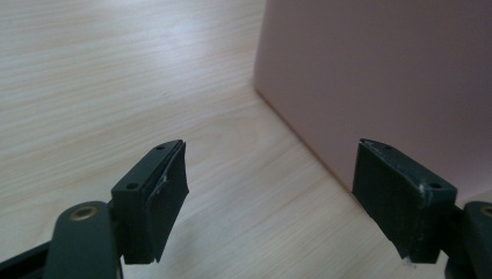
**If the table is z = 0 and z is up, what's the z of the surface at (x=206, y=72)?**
0.0 cm

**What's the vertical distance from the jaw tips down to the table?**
4.5 cm

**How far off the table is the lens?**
14.0 cm

